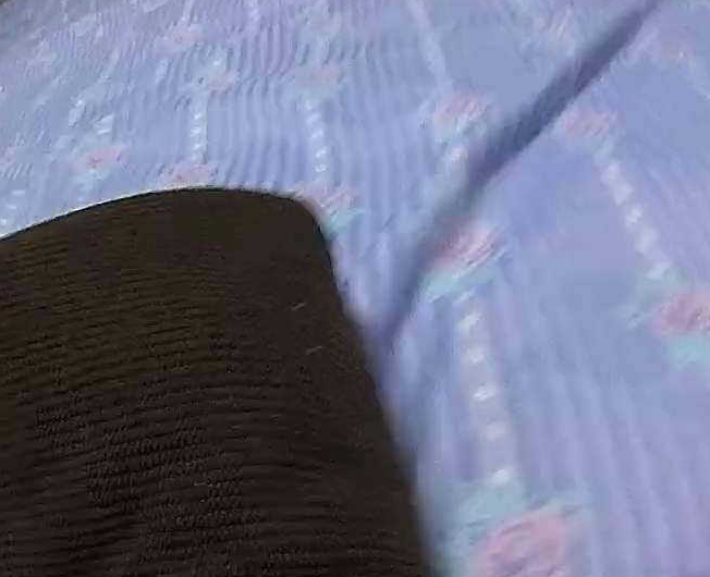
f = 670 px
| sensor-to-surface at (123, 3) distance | 58.3 cm |
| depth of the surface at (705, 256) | 14.9 cm |
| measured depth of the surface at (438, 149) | 19.0 cm |
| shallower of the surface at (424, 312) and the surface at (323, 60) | The surface at (424, 312) |
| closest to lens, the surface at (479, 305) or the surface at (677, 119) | The surface at (479, 305) |
